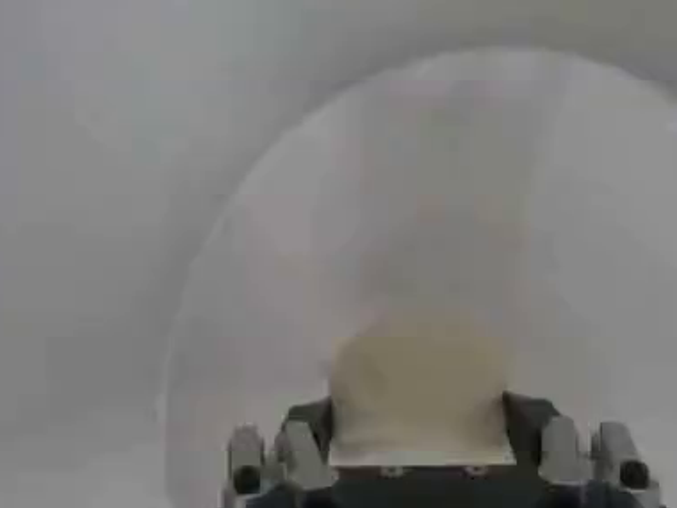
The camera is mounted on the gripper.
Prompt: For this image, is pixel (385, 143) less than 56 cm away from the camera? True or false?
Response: true

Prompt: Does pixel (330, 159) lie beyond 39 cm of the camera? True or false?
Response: false

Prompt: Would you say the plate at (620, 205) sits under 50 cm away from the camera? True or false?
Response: true

